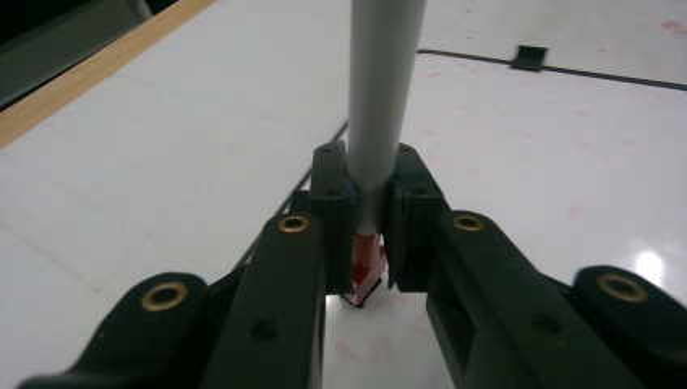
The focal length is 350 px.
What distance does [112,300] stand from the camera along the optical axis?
5.69 inches

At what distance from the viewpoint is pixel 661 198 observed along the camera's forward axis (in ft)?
0.436

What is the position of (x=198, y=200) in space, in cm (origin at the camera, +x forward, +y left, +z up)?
(17.3, 7.1, -0.3)

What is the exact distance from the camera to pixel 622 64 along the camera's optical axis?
0.623ft

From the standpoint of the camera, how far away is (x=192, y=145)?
20.0 cm

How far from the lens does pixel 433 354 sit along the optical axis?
0.112 m

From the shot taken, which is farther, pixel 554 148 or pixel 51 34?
pixel 51 34

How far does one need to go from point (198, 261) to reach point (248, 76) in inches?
5.45

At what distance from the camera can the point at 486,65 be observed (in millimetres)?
200

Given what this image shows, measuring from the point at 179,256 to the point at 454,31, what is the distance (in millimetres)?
217

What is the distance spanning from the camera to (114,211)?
177 mm

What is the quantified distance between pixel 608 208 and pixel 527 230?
0.033m

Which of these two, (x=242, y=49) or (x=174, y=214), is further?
(x=242, y=49)

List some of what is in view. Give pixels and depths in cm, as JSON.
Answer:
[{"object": "grey marker", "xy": [381, 98], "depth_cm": 7.4}]

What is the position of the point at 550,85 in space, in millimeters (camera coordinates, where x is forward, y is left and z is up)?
(182, -107, 57)

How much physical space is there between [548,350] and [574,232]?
0.101 meters

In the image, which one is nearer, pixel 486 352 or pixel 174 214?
pixel 486 352

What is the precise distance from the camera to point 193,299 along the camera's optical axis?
61mm
